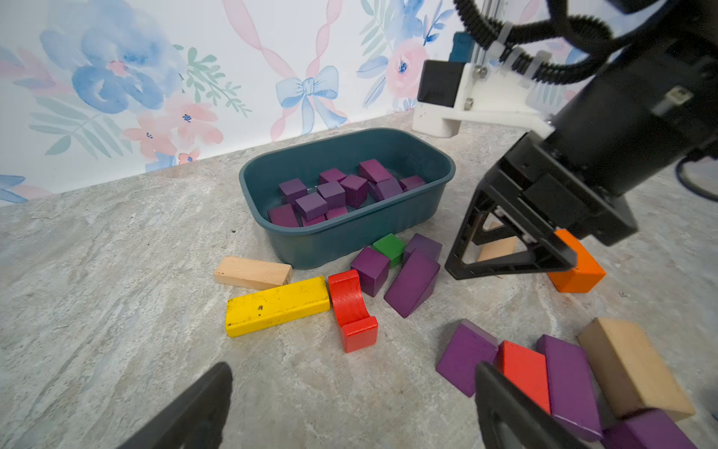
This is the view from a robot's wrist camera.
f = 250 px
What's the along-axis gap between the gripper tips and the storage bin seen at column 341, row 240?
6.4 inches
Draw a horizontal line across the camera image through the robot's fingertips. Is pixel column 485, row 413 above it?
No
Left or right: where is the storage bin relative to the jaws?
Left
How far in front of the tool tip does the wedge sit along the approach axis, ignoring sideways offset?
4.9 inches
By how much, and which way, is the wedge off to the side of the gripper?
Right by 2.1 inches
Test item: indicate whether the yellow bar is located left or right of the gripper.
Left
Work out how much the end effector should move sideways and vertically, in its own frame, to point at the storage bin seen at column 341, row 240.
Left by 0.5 inches / down by 1.5 inches
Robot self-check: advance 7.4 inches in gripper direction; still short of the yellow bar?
No
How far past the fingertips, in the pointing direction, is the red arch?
4.3 inches
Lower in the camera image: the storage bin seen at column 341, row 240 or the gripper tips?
The gripper tips
